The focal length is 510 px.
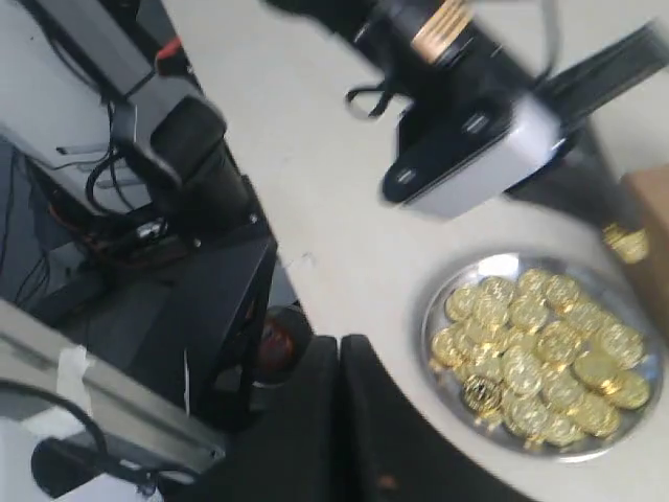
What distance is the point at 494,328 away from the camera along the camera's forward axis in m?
0.502

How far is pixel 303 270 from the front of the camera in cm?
59.9

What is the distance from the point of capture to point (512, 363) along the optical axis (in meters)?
0.480

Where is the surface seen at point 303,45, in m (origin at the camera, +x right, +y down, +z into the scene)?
(-0.048, -0.310, 0.866)

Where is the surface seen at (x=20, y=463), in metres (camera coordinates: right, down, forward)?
(-0.324, 0.242, 0.538)

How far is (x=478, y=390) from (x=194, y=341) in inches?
12.39

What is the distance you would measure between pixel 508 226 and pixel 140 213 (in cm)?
141.6

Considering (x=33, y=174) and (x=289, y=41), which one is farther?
(x=33, y=174)

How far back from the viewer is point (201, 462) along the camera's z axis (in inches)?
13.76

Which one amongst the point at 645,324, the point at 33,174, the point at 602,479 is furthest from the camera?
the point at 33,174

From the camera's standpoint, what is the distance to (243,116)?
78.8cm

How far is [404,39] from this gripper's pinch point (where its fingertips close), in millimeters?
206

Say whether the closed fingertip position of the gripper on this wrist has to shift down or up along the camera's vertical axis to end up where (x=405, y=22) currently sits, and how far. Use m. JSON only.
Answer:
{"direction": "up", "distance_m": 0.141}

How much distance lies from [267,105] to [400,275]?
37.3 centimetres

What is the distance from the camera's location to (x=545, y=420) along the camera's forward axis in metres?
0.447

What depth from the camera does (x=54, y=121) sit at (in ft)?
4.591

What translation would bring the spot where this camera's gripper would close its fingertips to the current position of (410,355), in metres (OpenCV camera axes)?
(0.076, 0.090, 0.393)

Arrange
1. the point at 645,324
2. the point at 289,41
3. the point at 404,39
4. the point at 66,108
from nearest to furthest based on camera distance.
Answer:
the point at 404,39 < the point at 645,324 < the point at 289,41 < the point at 66,108

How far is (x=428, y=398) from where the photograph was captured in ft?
1.589

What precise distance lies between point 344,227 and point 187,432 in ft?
1.109

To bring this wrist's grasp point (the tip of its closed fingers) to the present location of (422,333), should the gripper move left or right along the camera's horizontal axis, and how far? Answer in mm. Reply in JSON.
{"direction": "right", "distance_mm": 87}

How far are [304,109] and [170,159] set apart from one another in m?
0.309

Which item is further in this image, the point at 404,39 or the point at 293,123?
the point at 293,123

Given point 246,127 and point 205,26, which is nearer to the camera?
point 246,127

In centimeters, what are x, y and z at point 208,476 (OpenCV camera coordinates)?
(-1.6, 3.1, 6.6)

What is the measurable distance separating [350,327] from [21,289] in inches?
65.88

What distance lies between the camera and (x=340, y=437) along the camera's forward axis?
3.96 inches
